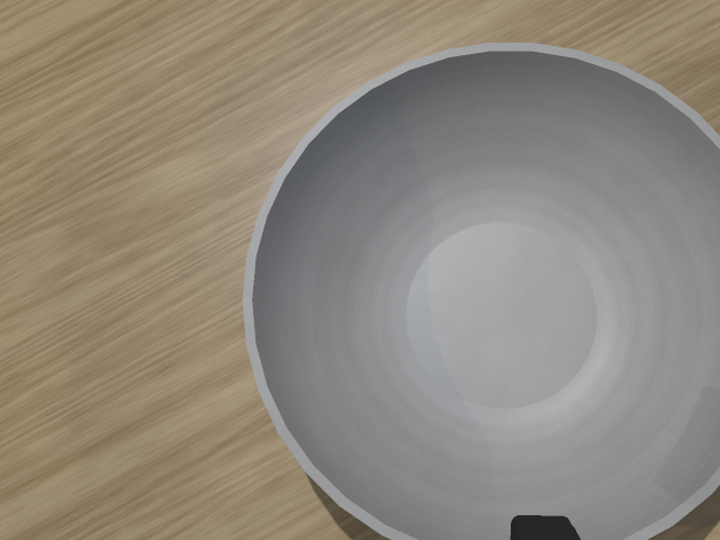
Input: What's the camera depth reading for the bowl @ (515,298)? Reply in plain English.
Output: The estimated depth of the bowl @ (515,298) from the camera is 29.0 centimeters.
Input: Checking: how far is the point at (320,397) from my camera right now? Reply in plain English.
Output: The photo places the point at (320,397) at a depth of 26.7 centimeters.
Input: dist the point at (138,511) to the bowl @ (515,298)? Reply in plain English.
Output: A string stretched from the point at (138,511) to the bowl @ (515,298) would measure 15.1 centimeters.
